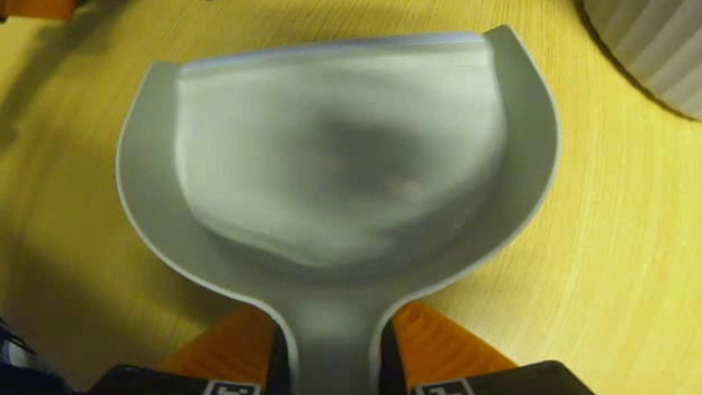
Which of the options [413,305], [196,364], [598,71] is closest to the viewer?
[196,364]

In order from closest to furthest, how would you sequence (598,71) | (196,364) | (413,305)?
(196,364), (413,305), (598,71)

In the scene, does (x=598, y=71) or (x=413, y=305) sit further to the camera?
(x=598, y=71)

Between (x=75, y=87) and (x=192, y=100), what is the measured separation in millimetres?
170

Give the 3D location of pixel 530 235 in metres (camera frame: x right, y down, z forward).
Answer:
(0.098, 0.027, 0.178)

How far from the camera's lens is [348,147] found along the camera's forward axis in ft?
0.574

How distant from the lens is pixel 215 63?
0.178 metres

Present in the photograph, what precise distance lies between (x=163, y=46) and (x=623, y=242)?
1.196 feet

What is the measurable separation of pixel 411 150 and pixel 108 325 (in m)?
0.229

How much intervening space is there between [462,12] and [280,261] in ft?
0.727

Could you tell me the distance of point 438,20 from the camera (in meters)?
0.215

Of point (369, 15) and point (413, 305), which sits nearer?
point (413, 305)

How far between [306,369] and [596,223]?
0.176m

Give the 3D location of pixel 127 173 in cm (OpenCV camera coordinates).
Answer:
(-10.7, -0.9, 14.7)

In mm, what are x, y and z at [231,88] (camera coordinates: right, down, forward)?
(-66, -67, 180)

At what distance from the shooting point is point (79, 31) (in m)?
0.253

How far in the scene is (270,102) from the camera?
179mm

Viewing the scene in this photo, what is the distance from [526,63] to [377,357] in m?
0.156

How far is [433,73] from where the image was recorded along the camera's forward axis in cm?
17.3

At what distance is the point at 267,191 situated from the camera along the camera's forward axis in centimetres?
17.5

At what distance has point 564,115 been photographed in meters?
0.191

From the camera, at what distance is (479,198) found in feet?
0.534

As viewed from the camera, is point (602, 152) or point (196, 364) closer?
point (196, 364)
